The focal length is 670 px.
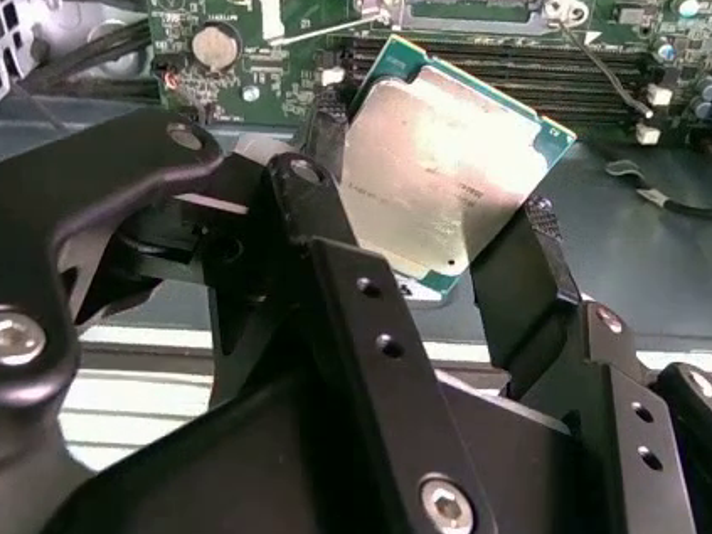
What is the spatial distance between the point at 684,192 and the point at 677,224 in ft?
0.08

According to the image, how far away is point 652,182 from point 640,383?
0.716ft

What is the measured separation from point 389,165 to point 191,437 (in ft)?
0.28

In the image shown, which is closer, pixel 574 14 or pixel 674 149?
pixel 574 14

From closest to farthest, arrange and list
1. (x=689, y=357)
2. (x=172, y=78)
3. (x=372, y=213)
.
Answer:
1. (x=372, y=213)
2. (x=689, y=357)
3. (x=172, y=78)

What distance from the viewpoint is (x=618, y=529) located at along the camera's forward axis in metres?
0.07

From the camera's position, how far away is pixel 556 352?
12.1 centimetres

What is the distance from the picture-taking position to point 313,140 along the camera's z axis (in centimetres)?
13.1

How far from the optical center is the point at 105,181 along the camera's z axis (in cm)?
8.9

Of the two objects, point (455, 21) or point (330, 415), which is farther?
point (455, 21)

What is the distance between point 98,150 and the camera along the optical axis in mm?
93

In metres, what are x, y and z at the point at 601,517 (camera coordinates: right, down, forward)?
(0.028, 0.029, 0.077)

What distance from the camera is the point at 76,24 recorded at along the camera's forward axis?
315mm

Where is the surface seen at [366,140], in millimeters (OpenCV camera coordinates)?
(2, -27, 138)

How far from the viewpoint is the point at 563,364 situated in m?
0.12

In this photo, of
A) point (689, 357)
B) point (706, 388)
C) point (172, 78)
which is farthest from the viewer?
point (172, 78)

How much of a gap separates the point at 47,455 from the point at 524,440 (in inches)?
2.24

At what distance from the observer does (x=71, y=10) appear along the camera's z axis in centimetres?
31.1

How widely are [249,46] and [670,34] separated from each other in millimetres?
190

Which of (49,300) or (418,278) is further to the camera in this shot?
(418,278)

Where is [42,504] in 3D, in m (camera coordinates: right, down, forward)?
(-0.028, 0.021, 0.062)

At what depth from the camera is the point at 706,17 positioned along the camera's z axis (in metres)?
0.28

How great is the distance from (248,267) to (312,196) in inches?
0.63
